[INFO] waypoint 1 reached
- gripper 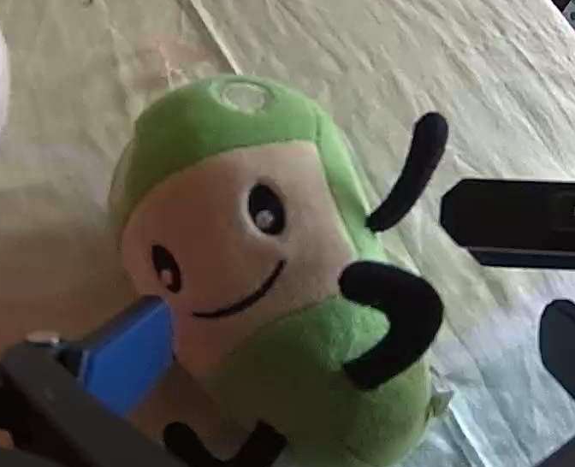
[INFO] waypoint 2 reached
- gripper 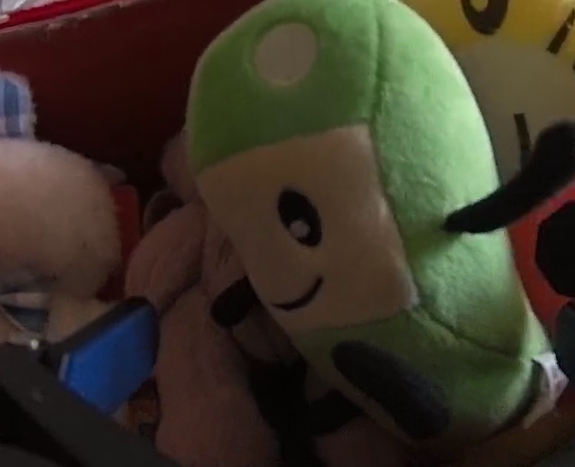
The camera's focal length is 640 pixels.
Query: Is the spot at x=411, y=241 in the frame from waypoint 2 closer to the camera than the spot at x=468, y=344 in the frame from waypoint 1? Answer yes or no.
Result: yes
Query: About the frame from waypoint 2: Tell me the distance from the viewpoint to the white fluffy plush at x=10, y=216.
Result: 19.0cm
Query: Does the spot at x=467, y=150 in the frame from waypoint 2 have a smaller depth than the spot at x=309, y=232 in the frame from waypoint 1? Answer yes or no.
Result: yes
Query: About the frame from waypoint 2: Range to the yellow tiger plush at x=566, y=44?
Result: 15.6cm
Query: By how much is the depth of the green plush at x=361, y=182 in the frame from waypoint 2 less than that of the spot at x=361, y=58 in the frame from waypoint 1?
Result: 15.8cm
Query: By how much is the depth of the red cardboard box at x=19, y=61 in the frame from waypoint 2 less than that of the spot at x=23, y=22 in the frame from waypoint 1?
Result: 3.5cm
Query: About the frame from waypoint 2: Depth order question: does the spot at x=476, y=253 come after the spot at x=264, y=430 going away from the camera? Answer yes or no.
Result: no
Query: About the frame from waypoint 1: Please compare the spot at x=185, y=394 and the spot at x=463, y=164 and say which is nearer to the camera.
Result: the spot at x=185, y=394
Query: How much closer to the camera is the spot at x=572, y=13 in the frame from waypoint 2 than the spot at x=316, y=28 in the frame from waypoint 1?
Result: 14.0cm
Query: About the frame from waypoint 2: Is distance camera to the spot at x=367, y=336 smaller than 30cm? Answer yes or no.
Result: yes
